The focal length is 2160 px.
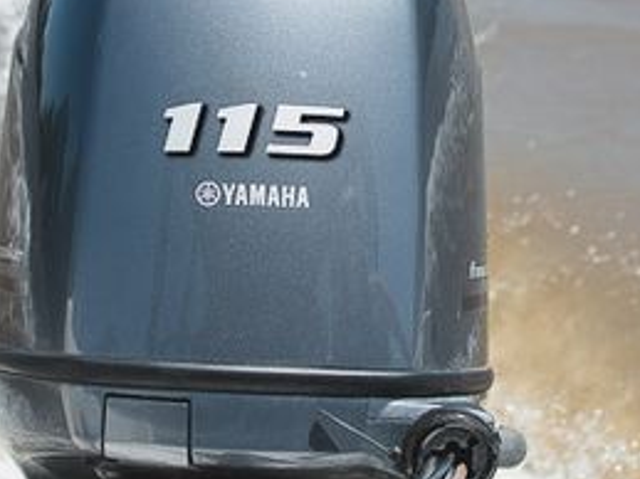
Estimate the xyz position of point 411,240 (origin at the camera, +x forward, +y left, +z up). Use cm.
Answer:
(194, -8, 0)

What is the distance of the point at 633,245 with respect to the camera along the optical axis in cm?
422

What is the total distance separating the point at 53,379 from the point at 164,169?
210 mm

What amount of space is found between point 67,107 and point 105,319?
0.71 feet

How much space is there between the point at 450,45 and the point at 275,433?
17.9 inches

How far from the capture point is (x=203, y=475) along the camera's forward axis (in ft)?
6.08

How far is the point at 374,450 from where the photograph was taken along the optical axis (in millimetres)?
1858

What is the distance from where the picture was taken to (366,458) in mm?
1856

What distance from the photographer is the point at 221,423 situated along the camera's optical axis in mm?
1830

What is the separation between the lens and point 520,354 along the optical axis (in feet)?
12.6

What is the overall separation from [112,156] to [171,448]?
275 millimetres

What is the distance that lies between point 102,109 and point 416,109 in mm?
288

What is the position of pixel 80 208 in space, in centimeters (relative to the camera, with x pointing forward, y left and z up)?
(193, 21, 3)

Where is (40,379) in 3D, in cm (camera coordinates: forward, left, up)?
(192, 25, -12)

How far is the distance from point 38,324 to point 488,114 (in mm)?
3280

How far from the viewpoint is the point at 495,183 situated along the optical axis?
4.62 metres

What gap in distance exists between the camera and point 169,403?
1839 mm

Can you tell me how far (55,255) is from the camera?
1.93 meters
